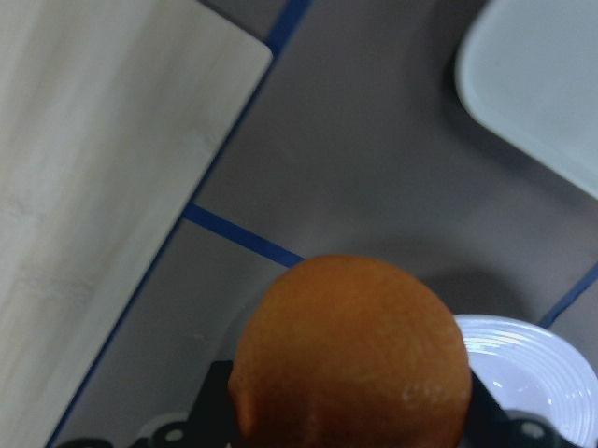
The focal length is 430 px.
### Which is closer to the camera if you compare pixel (539, 250) and pixel (291, 357)?
A) pixel (291, 357)
B) pixel (539, 250)
A

### Which is closer to the camera if you compare pixel (110, 91) and pixel (96, 372)?
A) pixel (110, 91)
B) pixel (96, 372)
A

### Tell me the distance from the camera to pixel (423, 83).
A) 17.2 inches
B) 8.4 inches
B

### Could you tell me how far apart pixel (110, 91) and pixel (291, 357) really are?
A) 5.8 inches
B) 11.8 inches
A

### Along the viewing direction, how far away is pixel (342, 212)?
A) 30.1 inches
B) 9.5 inches
C) 16.9 inches
D) 5.3 inches
B

### If you measured straight from pixel (75, 300) to pixel (423, 83) with a ruler, what would you get?
A) 13.1 inches
B) 8.7 inches
B

### how far is pixel (539, 250) from pixel (342, 212) in real life
A) 7.1 inches
B) 2.3 inches
C) 4.9 inches
D) 3.4 inches
C

